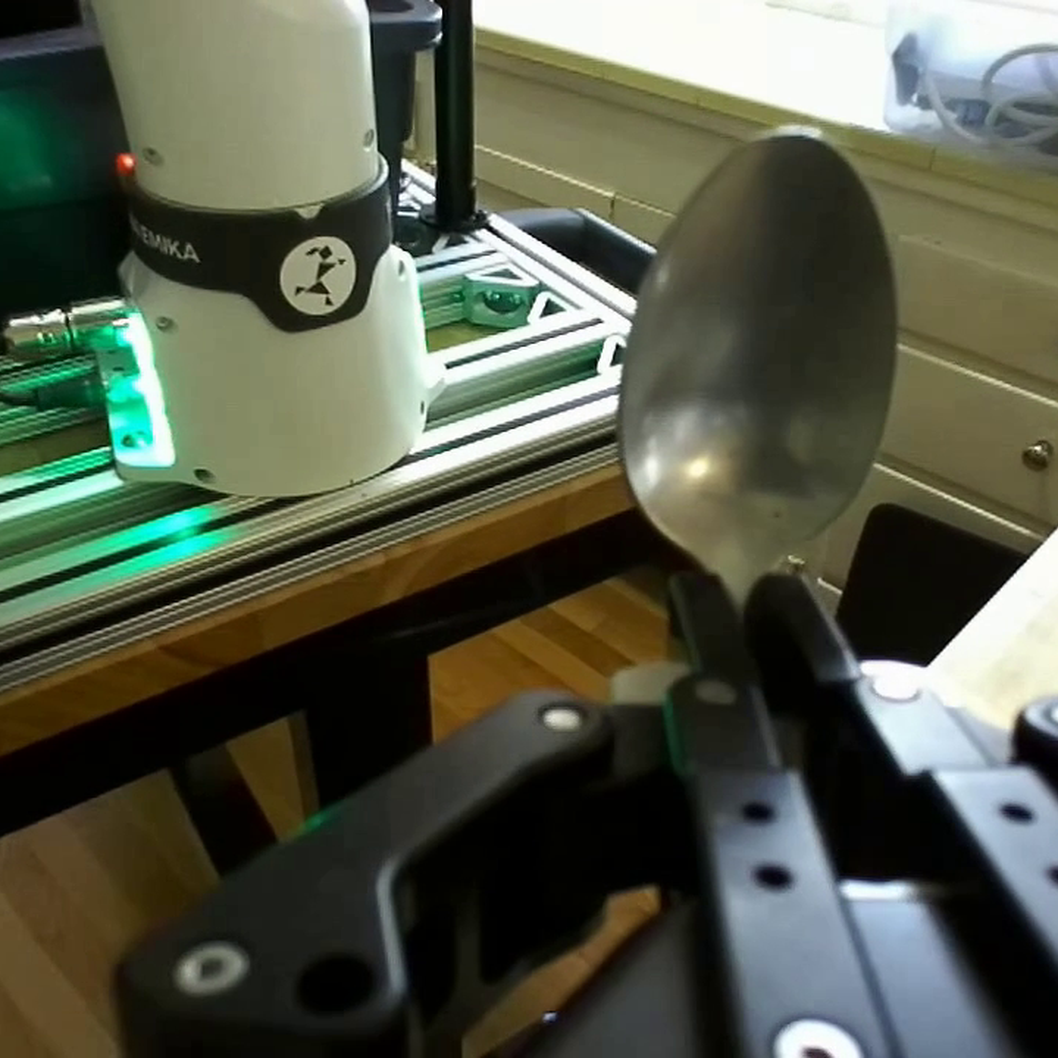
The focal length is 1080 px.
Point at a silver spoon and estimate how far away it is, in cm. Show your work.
Location: (763, 332)
Opposite edges: (631, 333), (889, 396)
Size in pixels = sqrt((889 - 631)^2 + (396 - 333)^2) = 266 px
Actual size ≈ 4.2 cm
Distance from the camera = focal length * actual size / size in pixels = 1080 * 4.2 / 266 = 17.1 cm
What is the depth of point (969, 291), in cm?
116.3
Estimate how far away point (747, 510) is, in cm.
17.0
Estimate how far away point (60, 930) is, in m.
1.403
